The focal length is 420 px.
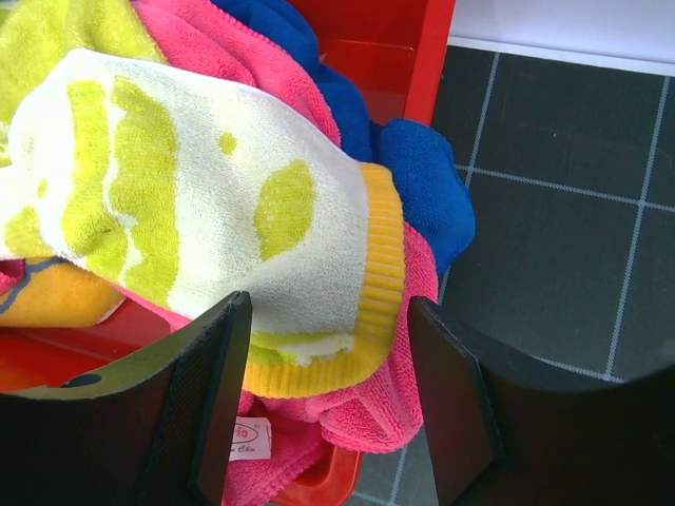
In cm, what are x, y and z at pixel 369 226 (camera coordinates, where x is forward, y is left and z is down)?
(15.0, -1.1, -1.1)

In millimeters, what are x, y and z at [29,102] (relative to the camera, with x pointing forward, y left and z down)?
(179, 135, -67)

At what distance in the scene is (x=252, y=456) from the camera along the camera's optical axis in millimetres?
187

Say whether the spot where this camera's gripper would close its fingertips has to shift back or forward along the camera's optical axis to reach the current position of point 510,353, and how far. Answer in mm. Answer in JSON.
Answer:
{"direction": "back", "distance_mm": 59}

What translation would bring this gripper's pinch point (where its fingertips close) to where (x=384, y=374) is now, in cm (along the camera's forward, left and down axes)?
(2.2, -2.2, 3.1)

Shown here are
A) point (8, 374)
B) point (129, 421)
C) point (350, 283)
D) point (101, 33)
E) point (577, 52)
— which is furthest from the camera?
point (577, 52)

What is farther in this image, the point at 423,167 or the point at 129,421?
the point at 423,167

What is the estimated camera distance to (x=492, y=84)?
273mm

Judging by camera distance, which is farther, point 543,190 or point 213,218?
point 543,190

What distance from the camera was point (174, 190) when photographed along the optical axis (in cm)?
15.6

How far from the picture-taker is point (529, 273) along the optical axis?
0.255 meters

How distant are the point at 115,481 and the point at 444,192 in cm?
16.5

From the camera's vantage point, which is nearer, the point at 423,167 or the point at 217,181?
the point at 217,181

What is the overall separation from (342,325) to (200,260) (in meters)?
0.061

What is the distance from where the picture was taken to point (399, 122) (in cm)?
19.5

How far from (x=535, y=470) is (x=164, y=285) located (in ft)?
0.481

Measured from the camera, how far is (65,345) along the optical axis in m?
0.292

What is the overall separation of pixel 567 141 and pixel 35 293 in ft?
1.202

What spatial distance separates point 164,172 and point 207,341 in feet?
0.271

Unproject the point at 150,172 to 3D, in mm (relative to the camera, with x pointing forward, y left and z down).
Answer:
(154, 71, -31)

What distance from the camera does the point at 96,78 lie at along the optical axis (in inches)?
6.31

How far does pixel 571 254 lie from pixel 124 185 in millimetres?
246

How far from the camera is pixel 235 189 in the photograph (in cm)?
15.9

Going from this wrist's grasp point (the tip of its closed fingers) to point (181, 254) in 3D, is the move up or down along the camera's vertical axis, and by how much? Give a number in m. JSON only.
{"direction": "up", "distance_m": 0.019}

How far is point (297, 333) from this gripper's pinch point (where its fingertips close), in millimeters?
18

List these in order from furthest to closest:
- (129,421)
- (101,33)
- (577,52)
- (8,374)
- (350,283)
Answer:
(577,52), (8,374), (101,33), (350,283), (129,421)

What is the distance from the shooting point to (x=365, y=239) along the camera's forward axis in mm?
147
